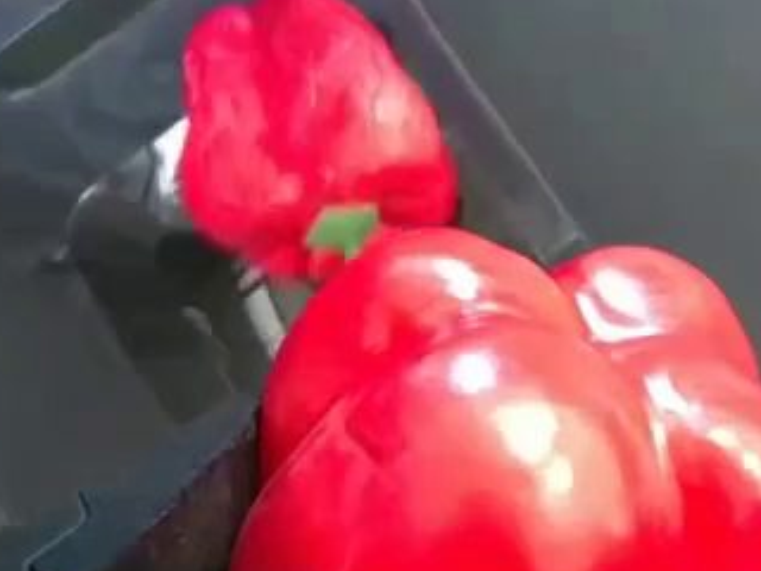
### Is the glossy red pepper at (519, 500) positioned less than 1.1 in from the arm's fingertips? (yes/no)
No

